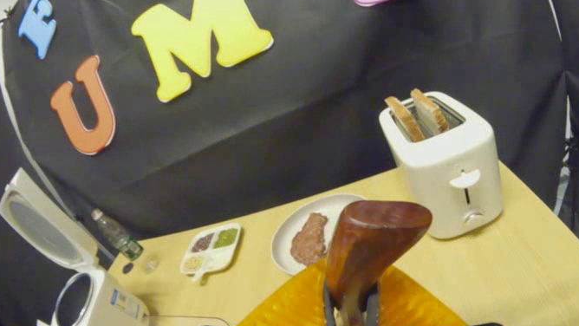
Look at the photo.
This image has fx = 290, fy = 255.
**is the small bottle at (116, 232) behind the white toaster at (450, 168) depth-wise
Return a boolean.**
True

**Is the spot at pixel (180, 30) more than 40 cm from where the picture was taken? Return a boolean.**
True

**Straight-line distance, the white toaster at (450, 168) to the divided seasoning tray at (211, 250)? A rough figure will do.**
The real-world distance between the white toaster at (450, 168) and the divided seasoning tray at (211, 250) is approximately 53 cm.

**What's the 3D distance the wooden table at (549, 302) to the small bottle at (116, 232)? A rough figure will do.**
The small bottle at (116, 232) lies at a distance from the wooden table at (549, 302) of about 84 cm.

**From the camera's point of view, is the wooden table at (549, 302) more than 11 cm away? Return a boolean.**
True

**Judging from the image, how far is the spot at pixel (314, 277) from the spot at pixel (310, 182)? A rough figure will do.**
Going straight from the spot at pixel (314, 277) to the spot at pixel (310, 182) covers 63 cm.

